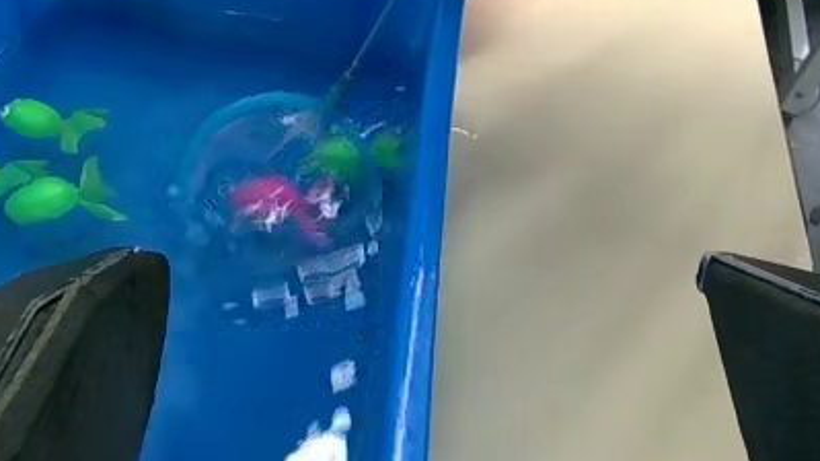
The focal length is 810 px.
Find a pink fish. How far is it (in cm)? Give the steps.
Location: (266, 200)
Edge pixels: (239, 184), (316, 223)
Apparent size = √((316 − 239)² + (223 − 184)²) = 86 px
Physical size ≈ 3.0 cm
Depth = focal length × physical size ÷ apparent size = 810 × 3.0 ÷ 86 = 28.3 cm
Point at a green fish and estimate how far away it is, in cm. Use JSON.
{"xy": [29, 118], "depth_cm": 27.7}
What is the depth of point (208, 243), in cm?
26.2
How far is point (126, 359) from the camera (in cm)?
8.2
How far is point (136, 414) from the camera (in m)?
0.087
